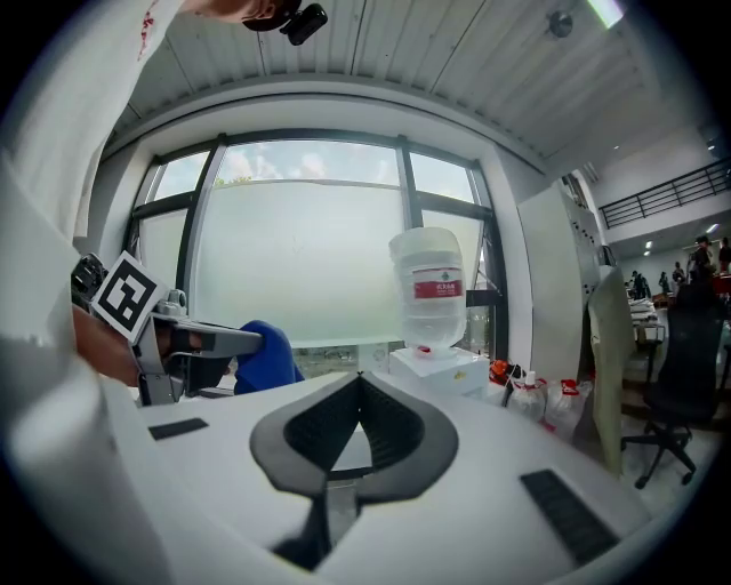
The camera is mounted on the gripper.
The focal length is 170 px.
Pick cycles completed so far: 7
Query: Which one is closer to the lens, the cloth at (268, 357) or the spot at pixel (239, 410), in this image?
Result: the spot at pixel (239, 410)
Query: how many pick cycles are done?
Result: 7 pick cycles
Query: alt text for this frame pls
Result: Fisheye wrist-camera view of a black gripper in a bright room with a large frosted window.
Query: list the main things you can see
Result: gripper jaws, water jug, window, blue cloth, office chair, plastic bags
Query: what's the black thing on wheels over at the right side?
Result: It's an office chair.
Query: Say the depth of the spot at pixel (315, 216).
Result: around 114 cm
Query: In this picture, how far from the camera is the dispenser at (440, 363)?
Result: around 51 cm
